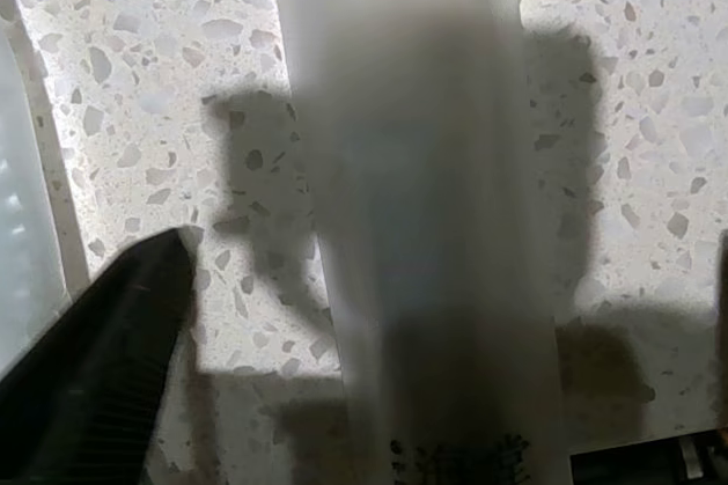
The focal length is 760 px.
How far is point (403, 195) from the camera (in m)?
0.118
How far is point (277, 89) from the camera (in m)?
0.125
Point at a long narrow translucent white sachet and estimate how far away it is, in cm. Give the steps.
Location: (424, 254)
Opposite edges: (320, 252), (543, 216)
Apparent size = √((543 - 320)² + (252 - 216)²) = 226 px
Physical size ≈ 3.7 cm
Distance from the camera = focal length · physical size / apparent size = 760 · 3.7 / 226 = 12.4 cm
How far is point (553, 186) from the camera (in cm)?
12.8
